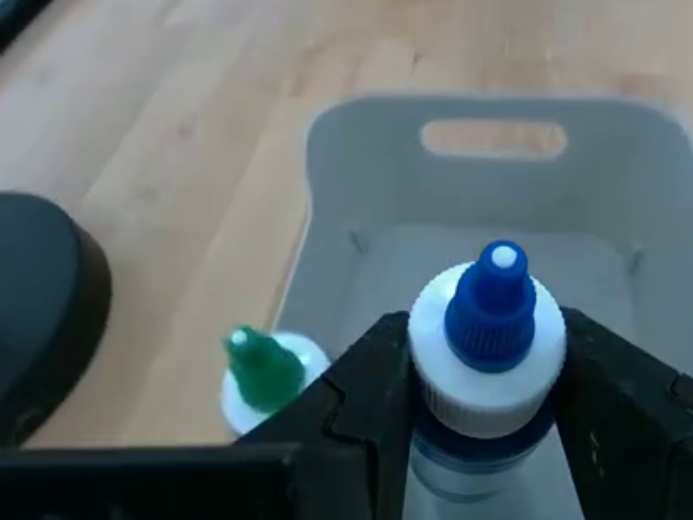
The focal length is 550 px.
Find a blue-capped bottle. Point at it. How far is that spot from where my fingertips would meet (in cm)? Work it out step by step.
Where the fingertips would meet: at (474, 324), depth ≈ 11.0 cm
Blue-capped bottle: at (489, 333), depth ≈ 8.0 cm
Forward = object depth - fingertip depth = 8.0 - 11.0 = -3.0 cm
Right of the fingertips ≈ -0.1 cm
Down from the fingertips ≈ -0.4 cm
Straight-line distance = √(forward² + right² + down²) = √((-3.0)² + (-0.1)² + (-0.4)²) = 3.0 cm
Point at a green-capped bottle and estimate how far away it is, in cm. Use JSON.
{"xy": [260, 373], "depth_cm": 11.5}
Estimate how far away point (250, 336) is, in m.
0.113
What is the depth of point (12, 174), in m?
0.331
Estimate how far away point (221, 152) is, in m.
0.318
